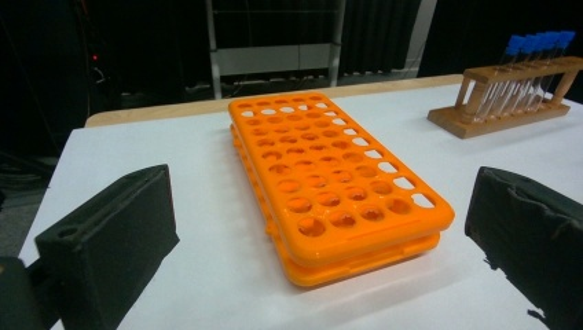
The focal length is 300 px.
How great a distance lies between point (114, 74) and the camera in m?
1.758

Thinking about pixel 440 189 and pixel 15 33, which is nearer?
pixel 440 189

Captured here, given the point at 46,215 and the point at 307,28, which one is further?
the point at 307,28

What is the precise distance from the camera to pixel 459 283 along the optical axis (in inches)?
8.62

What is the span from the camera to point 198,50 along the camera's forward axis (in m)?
2.040

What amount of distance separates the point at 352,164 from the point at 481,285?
0.132 m

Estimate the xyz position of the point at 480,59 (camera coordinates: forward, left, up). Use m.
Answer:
(1.298, -0.828, 0.463)

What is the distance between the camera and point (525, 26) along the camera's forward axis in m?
1.105

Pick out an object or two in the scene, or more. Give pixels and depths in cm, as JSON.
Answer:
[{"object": "orange tube rack", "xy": [330, 186], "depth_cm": 23.2}]

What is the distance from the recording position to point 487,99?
40.7 centimetres

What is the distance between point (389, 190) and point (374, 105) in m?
0.290

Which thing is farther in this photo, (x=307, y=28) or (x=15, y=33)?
(x=307, y=28)

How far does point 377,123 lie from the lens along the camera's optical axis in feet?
1.432

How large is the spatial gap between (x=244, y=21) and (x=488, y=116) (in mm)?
1768

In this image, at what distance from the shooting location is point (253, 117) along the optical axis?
0.325 m

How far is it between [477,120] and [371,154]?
8.31 inches

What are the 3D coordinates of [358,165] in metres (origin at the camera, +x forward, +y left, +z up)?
(0.255, -0.057, 0.000)

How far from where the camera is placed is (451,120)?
1.372 feet
